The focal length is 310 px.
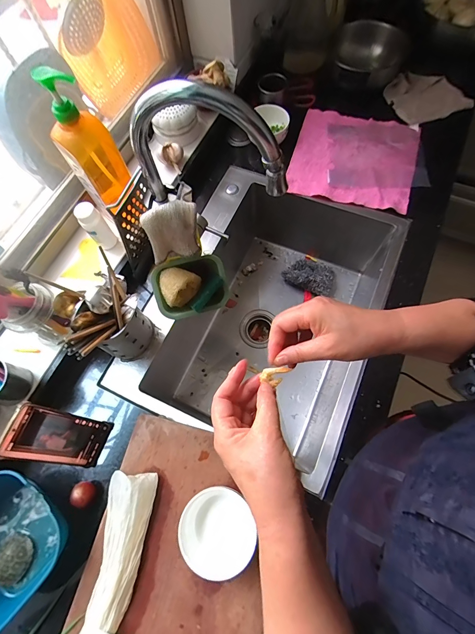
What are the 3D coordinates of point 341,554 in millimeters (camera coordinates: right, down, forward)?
(122, 279, 367)

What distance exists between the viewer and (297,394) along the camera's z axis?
771 millimetres

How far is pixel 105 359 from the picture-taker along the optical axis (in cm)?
63.2

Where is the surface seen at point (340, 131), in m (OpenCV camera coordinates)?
(0.264, -0.474, 0.799)

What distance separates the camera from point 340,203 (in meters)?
0.726

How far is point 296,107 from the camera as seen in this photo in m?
0.852

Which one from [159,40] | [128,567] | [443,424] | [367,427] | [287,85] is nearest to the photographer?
[443,424]

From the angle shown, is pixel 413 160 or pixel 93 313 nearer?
pixel 93 313

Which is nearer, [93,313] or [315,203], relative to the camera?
[93,313]

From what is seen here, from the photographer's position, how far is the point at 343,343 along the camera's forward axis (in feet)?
1.012

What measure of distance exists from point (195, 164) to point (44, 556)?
0.997 metres

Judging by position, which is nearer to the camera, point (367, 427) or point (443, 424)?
point (443, 424)

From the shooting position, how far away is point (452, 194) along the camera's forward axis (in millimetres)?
1283

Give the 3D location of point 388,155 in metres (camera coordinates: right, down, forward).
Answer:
(0.375, -0.401, 0.776)

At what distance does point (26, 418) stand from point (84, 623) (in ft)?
0.969

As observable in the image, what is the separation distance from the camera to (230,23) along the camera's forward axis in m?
0.686

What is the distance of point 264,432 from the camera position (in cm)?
27.6

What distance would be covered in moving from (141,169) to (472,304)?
1.447 ft

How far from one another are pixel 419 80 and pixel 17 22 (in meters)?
0.978

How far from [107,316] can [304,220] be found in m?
0.560

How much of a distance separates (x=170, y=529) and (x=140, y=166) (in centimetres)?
54.3

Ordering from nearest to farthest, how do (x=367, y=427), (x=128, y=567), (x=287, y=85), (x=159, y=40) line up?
(x=128, y=567)
(x=367, y=427)
(x=159, y=40)
(x=287, y=85)

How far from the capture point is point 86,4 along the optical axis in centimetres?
64.7
